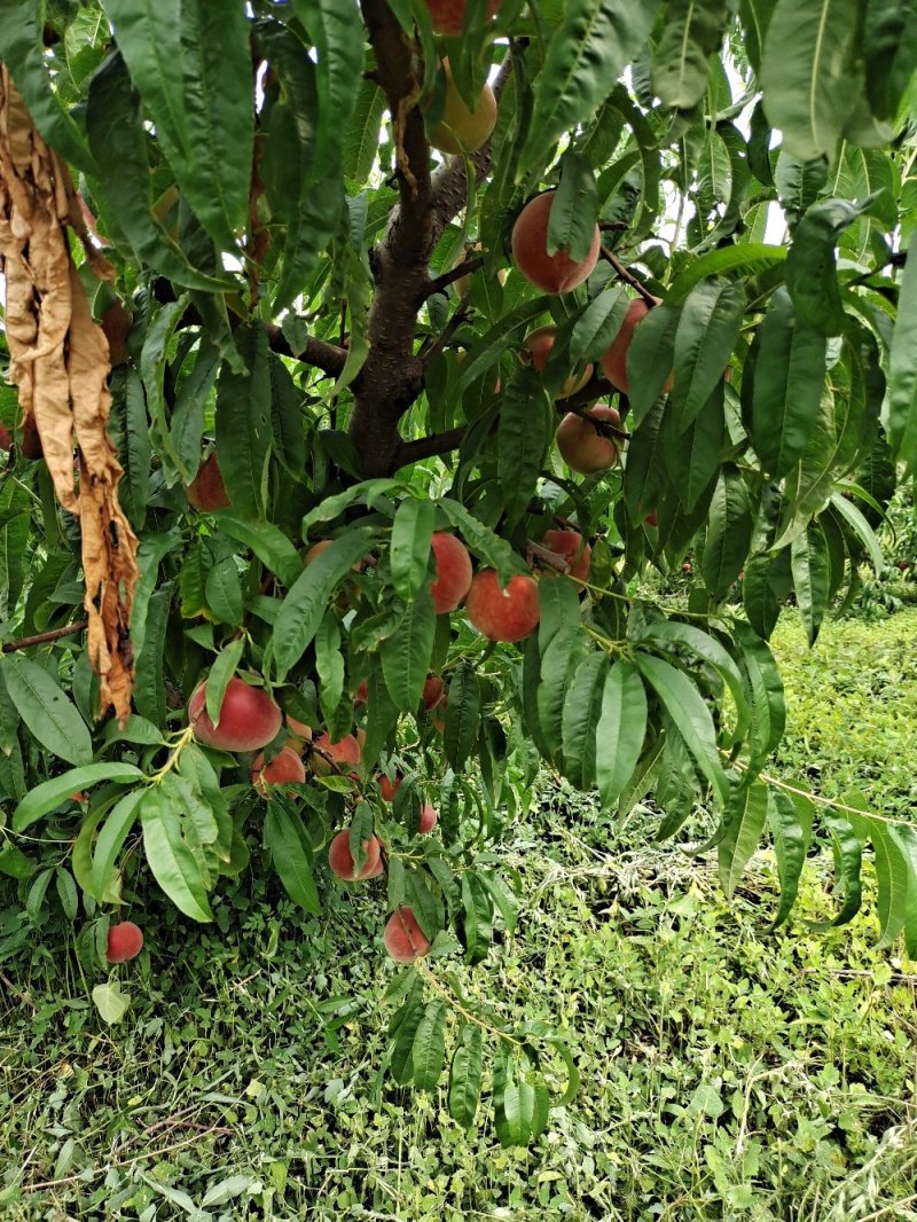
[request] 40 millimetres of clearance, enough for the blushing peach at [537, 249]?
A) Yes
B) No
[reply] B
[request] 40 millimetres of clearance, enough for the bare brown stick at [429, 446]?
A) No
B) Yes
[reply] B
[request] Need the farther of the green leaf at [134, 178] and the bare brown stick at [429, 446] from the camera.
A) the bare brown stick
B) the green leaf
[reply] A
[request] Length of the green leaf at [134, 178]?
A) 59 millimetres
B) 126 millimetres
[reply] B
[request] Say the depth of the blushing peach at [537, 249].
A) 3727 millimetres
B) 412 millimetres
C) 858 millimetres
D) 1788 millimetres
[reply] C
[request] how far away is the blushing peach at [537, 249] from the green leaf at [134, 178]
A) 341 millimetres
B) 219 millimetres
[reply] A
